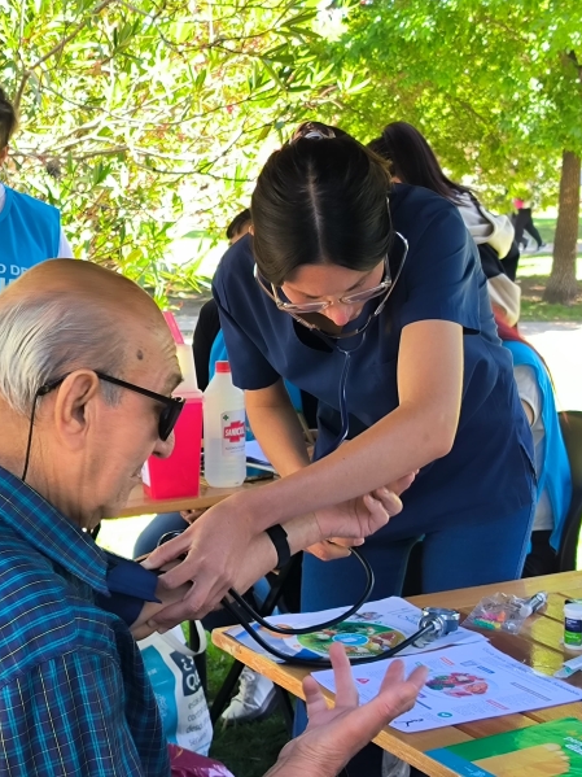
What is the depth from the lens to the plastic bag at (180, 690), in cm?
290.8
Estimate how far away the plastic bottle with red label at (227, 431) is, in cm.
309.2
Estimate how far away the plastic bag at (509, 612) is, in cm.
197.2
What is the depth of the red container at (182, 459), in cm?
297.3
